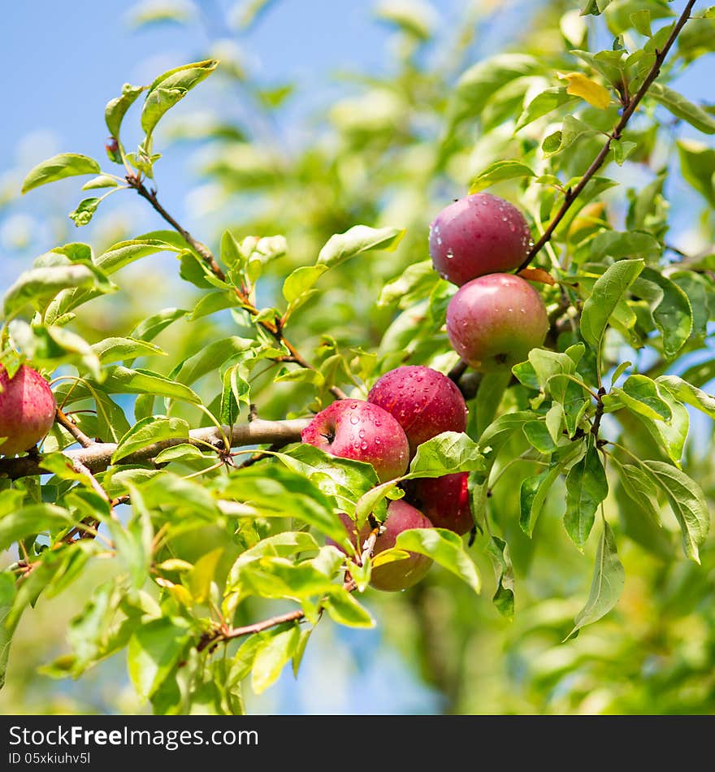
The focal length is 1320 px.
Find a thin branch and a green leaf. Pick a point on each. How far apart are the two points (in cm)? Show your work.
Thin branch: pixel (221, 275), depth: about 95.2 cm
Green leaf: pixel (133, 384), depth: about 85.2 cm
Difference in the image plane: about 9.1 cm
Depth difference = 95.2 - 85.2 = 10.0 cm
Distance = sqrt(difference in the image plane^2 + depth difference^2) = sqrt(9.1^2 + 10.0^2) = 13.5 cm
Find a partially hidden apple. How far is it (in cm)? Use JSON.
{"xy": [361, 436], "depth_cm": 84.2}
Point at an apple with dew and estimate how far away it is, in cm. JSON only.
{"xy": [478, 238], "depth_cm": 91.7}
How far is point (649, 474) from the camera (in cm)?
85.1
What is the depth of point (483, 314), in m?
0.879
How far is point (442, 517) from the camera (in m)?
0.885
